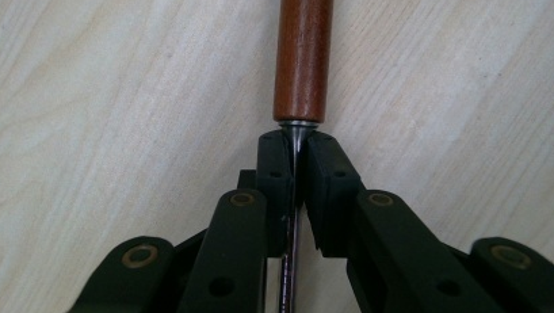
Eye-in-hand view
handle pixel:
column 302, row 57
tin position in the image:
not found
